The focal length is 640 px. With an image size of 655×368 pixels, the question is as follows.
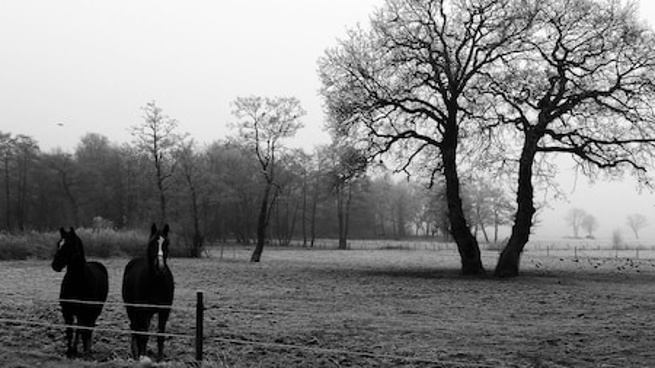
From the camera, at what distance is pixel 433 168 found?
34.7m

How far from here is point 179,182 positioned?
6350cm

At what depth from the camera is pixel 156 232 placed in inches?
429

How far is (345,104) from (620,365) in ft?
79.4

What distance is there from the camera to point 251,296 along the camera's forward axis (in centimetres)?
2091

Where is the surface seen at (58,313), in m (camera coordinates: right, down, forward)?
(-6.45, 3.11, 15.18)

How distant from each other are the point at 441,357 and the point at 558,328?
4444 mm

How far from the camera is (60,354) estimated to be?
10169 mm

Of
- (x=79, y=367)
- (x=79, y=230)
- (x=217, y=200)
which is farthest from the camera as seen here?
(x=217, y=200)

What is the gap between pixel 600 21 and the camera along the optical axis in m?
30.3

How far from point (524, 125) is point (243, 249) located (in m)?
48.1

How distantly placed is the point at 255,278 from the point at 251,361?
20.5 metres

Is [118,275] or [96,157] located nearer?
[118,275]

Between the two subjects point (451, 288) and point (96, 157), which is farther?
point (96, 157)

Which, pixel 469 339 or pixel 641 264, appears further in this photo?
pixel 641 264

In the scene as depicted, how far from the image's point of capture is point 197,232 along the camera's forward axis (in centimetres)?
5392

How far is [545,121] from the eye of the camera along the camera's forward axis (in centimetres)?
3121

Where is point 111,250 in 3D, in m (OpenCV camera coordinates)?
(-15.98, 4.96, 46.88)

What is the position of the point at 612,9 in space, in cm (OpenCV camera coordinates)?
(1336, -819, 3039)

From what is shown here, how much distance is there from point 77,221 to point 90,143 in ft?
34.2

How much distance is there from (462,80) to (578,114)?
228 inches

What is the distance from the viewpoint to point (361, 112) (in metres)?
32.6

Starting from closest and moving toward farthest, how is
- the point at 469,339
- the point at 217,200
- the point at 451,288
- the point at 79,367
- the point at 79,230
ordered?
the point at 79,367
the point at 469,339
the point at 451,288
the point at 79,230
the point at 217,200
